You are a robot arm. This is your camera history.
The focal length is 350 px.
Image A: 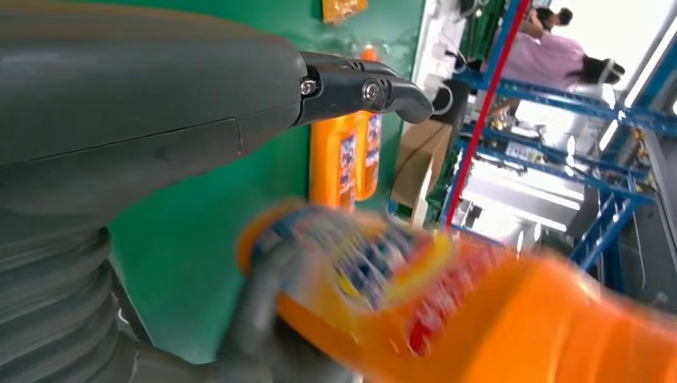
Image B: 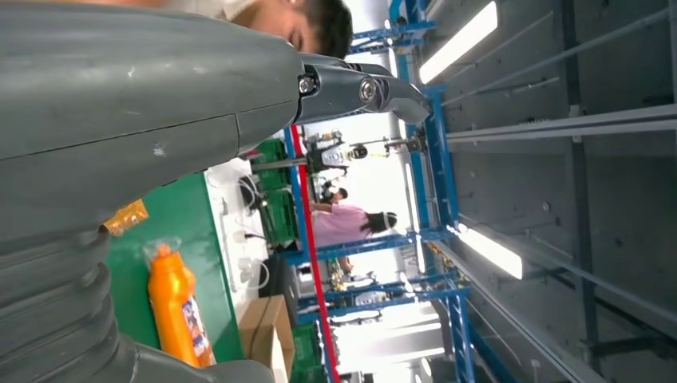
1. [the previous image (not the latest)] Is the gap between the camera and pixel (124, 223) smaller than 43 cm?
yes
